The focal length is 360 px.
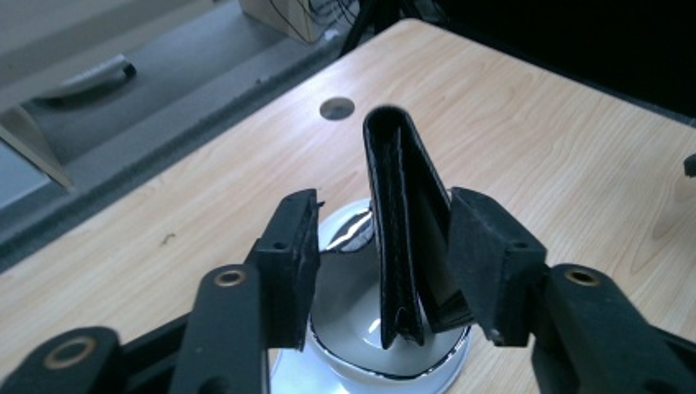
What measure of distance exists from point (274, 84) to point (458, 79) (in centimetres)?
112.7

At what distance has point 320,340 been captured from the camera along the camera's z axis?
0.751 ft

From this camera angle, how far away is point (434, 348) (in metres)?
0.248

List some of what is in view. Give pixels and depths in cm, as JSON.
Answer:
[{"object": "wallet", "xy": [402, 238], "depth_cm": 15.2}]

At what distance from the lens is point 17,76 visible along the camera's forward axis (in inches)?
39.74

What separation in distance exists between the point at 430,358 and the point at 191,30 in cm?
203.0

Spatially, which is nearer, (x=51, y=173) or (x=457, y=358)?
(x=457, y=358)

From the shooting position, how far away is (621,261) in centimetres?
33.0

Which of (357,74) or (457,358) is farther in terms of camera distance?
(357,74)

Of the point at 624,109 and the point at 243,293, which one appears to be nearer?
the point at 243,293

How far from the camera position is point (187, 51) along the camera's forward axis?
5.562ft

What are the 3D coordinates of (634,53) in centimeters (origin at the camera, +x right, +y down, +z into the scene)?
(74.4, -37.5, 91.9)

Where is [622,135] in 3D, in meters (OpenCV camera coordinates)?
(0.326, -0.073, 0.419)

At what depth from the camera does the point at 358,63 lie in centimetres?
55.1

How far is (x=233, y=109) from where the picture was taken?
141.5cm

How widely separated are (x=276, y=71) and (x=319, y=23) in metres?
0.358

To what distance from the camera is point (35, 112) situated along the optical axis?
4.999ft

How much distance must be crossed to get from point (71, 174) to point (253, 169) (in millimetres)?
1237
